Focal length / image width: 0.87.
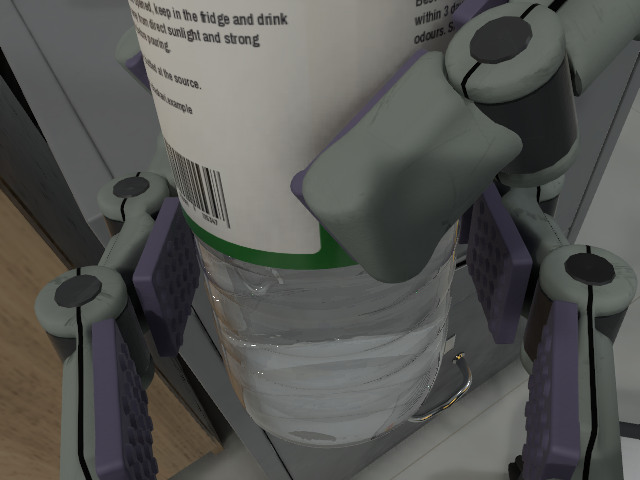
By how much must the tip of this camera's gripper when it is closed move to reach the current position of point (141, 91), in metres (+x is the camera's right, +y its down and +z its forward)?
(-0.108, -0.075, 0.196)

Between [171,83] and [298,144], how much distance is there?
0.073 feet

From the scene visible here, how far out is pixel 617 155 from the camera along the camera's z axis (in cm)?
119.3

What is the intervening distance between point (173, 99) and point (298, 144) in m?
0.022

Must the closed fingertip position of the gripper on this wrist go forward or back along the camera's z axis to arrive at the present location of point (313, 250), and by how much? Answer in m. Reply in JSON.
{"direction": "back", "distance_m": 0.042}

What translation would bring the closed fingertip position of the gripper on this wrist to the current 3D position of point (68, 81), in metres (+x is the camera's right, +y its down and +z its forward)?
(-0.158, -0.085, 0.210)

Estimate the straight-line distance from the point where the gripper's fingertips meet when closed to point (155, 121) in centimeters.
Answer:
20.8

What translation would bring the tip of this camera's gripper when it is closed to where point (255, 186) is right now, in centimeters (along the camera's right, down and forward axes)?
(-1.2, 0.5, -4.9)

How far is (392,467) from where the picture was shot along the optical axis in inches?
34.17

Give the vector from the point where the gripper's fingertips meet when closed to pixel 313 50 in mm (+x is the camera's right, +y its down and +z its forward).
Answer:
(-3, -12, -64)

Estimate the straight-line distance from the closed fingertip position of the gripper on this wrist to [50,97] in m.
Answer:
0.272

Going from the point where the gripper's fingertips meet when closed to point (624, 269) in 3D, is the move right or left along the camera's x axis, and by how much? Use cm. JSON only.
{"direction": "right", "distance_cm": 4.8}

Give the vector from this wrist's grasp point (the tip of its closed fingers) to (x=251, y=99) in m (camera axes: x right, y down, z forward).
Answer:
(-0.012, -0.007, -0.058)

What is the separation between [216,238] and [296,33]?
0.141ft

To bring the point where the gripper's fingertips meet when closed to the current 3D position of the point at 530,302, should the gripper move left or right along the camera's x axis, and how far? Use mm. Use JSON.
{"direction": "right", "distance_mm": 39}

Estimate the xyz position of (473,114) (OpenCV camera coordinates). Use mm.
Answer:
(20, -17, 75)

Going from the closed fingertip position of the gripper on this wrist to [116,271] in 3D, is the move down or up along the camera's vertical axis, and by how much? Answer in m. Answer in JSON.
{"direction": "down", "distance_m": 0.019}

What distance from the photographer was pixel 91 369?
84 mm

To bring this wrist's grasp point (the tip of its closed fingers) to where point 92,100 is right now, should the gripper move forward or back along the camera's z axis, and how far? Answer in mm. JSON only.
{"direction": "forward", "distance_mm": 196}

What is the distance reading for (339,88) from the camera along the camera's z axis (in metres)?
0.079
